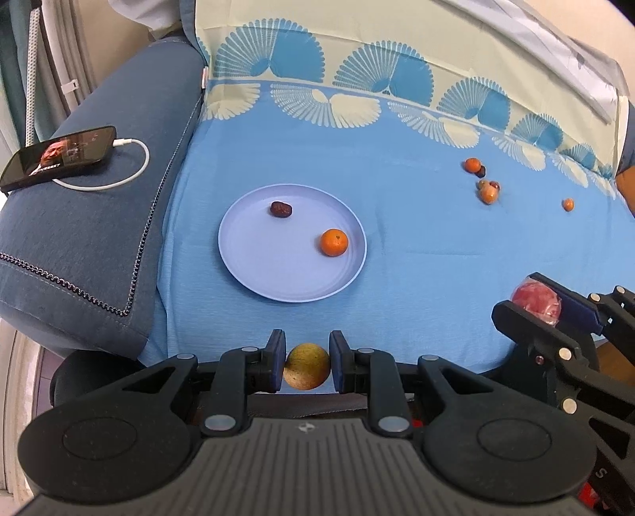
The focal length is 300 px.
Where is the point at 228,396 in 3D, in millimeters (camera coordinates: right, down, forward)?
(-21, 35, 71)

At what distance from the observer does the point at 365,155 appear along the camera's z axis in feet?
1.819

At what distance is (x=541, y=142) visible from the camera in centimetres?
73.4

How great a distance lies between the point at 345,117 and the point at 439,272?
0.420m

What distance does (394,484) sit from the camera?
0.041 meters

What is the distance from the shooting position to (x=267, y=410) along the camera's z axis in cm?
29.4

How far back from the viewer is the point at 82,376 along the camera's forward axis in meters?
0.234

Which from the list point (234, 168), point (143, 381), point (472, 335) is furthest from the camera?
point (234, 168)

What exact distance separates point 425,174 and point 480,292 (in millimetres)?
269

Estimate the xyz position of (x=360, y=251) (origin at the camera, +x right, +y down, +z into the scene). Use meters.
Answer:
(0.070, -0.017, 0.397)

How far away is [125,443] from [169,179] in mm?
449

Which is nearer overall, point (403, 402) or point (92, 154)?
point (403, 402)

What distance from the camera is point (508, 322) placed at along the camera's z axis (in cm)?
12.5

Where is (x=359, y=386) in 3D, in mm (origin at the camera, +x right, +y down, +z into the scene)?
(18, 43, 96)

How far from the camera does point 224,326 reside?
0.336 metres

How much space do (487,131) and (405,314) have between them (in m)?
0.698

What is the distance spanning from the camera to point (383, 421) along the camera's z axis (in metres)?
0.060

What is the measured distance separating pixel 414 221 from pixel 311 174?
19.6cm

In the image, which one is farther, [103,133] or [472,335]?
[472,335]

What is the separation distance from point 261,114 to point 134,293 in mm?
485

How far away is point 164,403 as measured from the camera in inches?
2.54

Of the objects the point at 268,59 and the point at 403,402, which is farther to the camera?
the point at 268,59

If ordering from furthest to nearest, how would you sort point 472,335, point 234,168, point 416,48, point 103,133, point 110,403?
point 416,48, point 234,168, point 472,335, point 103,133, point 110,403
